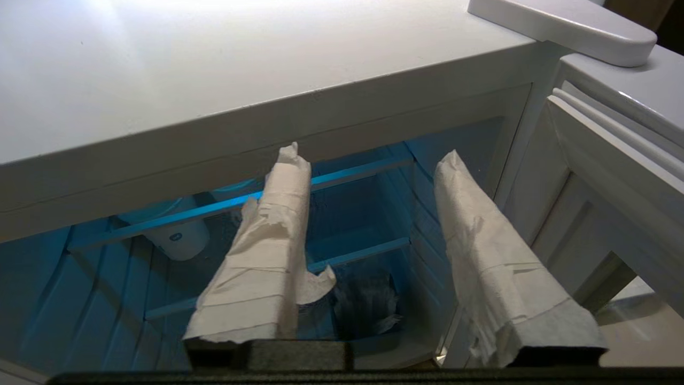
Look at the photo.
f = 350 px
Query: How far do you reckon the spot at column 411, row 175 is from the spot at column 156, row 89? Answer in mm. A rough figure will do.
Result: Roughly 225 millimeters.
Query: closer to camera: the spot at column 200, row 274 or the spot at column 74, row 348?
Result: Closer: the spot at column 74, row 348
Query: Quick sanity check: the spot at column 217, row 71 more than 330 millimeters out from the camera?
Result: No
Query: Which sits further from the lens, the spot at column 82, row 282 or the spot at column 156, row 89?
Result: The spot at column 82, row 282, by depth.
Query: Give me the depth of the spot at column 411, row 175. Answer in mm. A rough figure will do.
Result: 322 millimeters or so.
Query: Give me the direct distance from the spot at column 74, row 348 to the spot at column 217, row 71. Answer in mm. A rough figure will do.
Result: Just about 263 millimeters.
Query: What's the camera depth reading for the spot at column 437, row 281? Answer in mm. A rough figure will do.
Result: Its depth is about 344 millimeters.
